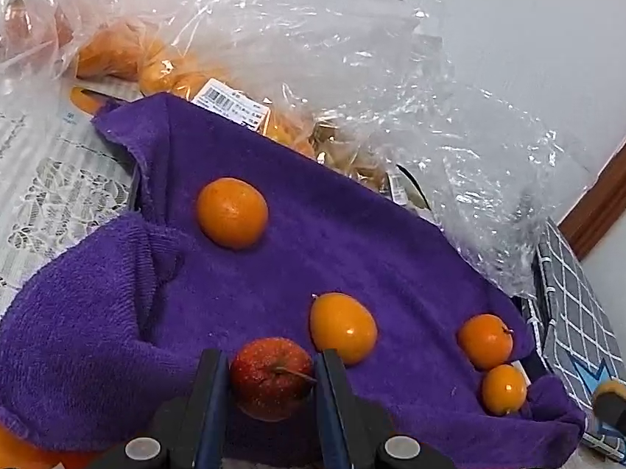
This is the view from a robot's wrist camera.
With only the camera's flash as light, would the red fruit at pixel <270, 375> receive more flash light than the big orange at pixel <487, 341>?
yes
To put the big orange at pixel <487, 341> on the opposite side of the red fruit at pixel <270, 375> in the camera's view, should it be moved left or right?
left
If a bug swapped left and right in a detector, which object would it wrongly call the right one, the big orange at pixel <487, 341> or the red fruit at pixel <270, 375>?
the red fruit
